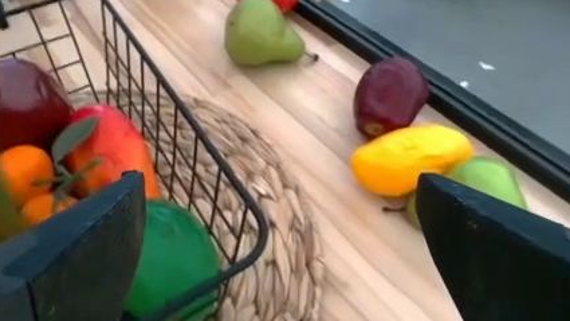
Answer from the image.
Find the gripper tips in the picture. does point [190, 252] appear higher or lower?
Lower
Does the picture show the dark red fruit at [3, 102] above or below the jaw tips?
Above
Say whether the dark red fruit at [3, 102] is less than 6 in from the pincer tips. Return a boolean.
False
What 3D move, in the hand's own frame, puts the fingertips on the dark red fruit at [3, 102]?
Left: 7.0 in, down: 1.6 in, forward: 7.2 in
